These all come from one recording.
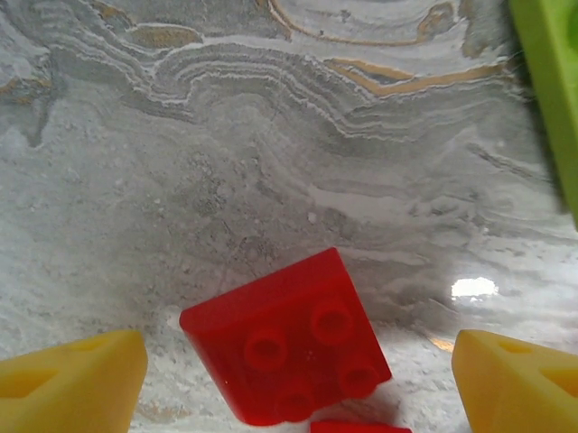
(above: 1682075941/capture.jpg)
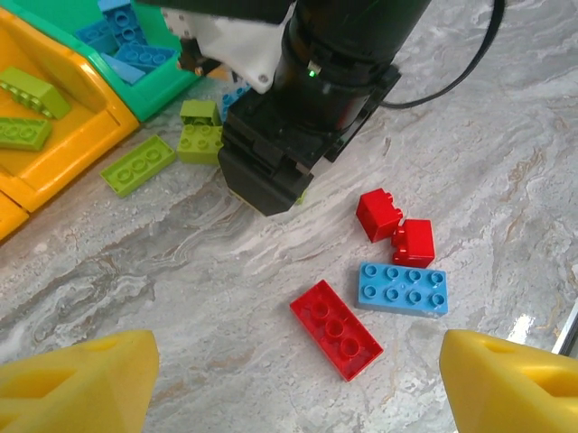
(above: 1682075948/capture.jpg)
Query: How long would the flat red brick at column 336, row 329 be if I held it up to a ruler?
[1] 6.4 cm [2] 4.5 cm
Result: 1
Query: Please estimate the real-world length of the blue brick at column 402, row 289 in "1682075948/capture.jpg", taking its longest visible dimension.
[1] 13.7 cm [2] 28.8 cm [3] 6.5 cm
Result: 3
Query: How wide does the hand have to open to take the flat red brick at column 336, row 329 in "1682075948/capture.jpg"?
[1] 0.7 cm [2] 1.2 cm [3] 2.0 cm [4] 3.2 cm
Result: 4
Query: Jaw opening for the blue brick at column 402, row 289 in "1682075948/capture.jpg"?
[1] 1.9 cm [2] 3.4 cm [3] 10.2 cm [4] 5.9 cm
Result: 2
